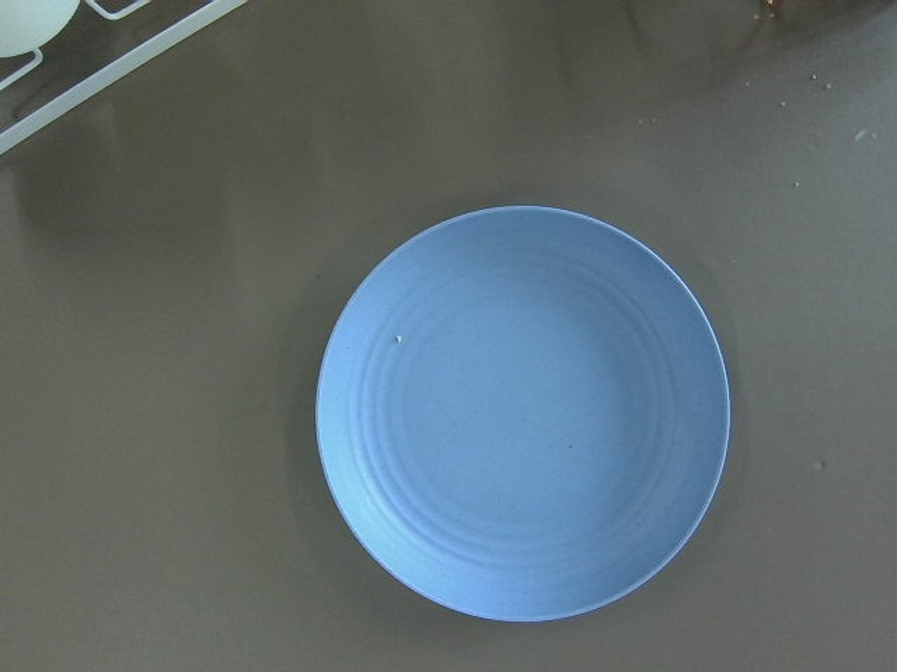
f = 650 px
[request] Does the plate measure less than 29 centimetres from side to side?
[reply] yes
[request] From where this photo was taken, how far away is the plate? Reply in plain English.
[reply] About 38 centimetres from the camera.
